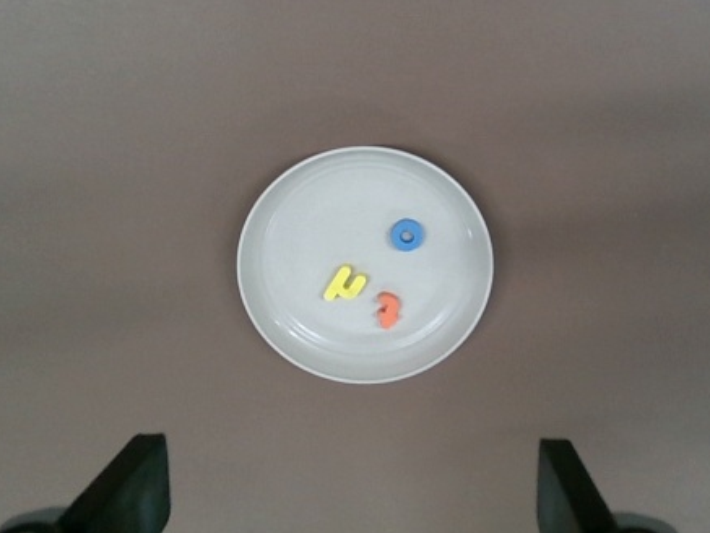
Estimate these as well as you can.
Query: How far is it from the surface at 675,434 over to the surface at 160,444, in cm?
Result: approx. 54.6 centimetres
Query: What is the distance between the camera and the surface at 590,166, in cm?
Result: approx. 47.6 centimetres
Query: How far off is the surface at 493,218 from whoever took this picture, in cm?
Result: approx. 49.5 centimetres
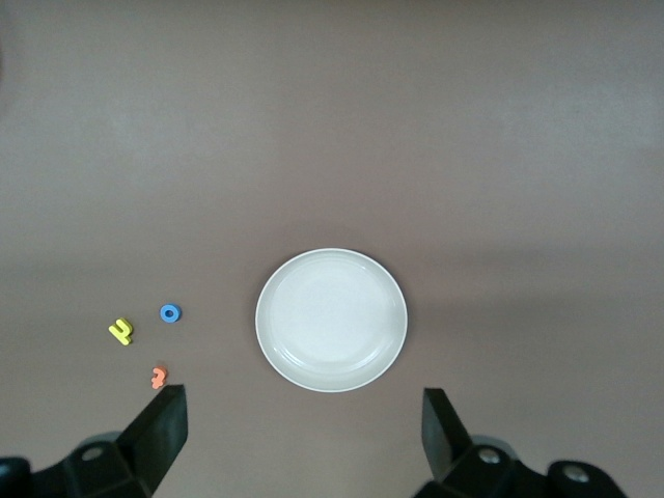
Query: How far is it from the surface at 403,330 over to the surface at 254,385, in cm?
Result: approx. 22.4 centimetres
Query: What is the distance between the camera and the surface at 254,385, in cm?
Result: approx. 56.7 centimetres
Query: How far off is the surface at 598,303 from whoever took this picture, in cm?
Result: approx. 54.4 centimetres
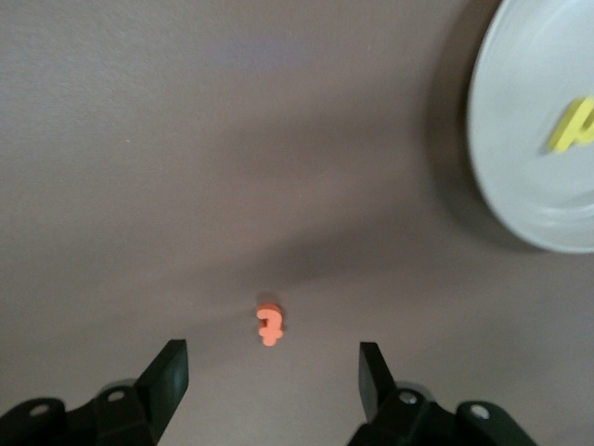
Query: How far is it from the surface at 156,106 over to the surface at 375,162, in cm?
Result: approx. 13.3 centimetres
Query: What is the distance between the camera and the surface at 164,342, in cm?
Result: approx. 25.5 centimetres
Query: How far off is the surface at 458,42 from whoever took this picture, in cm?
Result: approx. 20.5 centimetres
